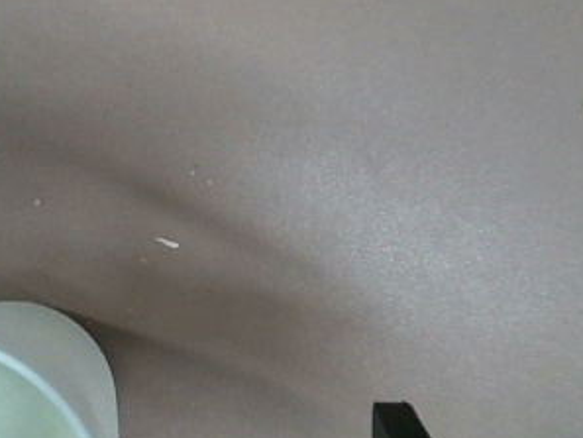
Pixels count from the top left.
the spot at [34, 258] z distance from camera:
21.1 centimeters.
the spot at [354, 334] camera depth:
22.2 centimeters.
real distance the spot at [354, 334] to the spot at [118, 30]:
10.9 centimeters.
the spot at [53, 81] distance from viewpoint:
20.8 centimeters.
the spot at [118, 30] depth:
20.9 centimeters.
the spot at [334, 69] depth from viewpoint:
21.6 centimeters.
the spot at [53, 81]–the spot at [154, 219] distance:
4.8 centimeters.
